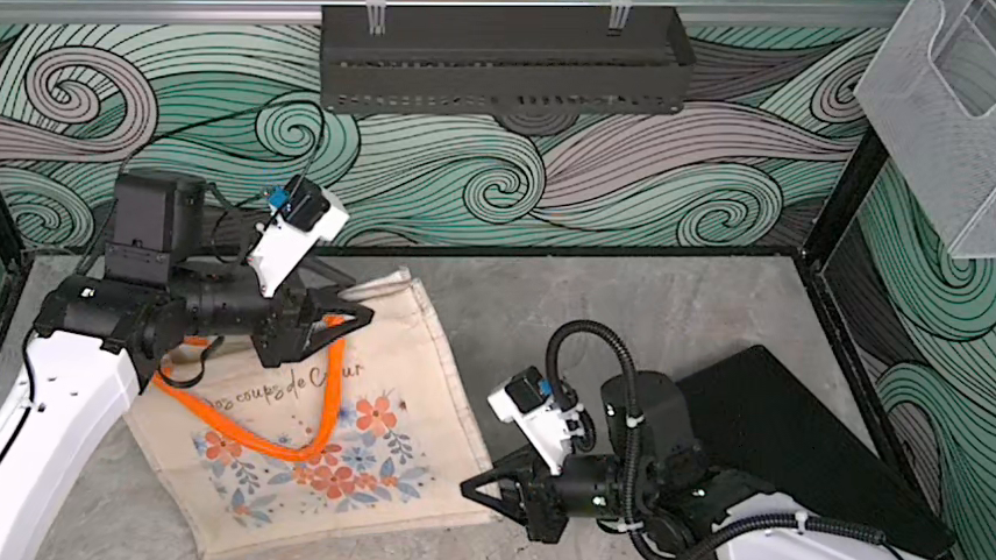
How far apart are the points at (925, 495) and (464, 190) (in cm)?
70.0
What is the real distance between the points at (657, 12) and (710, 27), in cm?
10.5
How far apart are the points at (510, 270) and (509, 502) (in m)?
0.482
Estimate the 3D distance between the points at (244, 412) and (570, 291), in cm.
56.6
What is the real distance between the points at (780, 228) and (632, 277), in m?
0.255
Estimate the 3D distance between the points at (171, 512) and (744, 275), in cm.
85.3
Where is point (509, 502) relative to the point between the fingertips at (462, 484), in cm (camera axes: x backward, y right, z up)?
2.5, 4.2, -1.2
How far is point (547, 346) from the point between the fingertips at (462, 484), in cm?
19.2
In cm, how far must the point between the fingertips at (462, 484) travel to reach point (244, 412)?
22.4
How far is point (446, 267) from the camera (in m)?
1.215
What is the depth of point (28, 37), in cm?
102.4
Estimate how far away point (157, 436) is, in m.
0.851
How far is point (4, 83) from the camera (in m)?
1.069
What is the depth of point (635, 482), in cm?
68.3
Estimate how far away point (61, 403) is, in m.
0.512
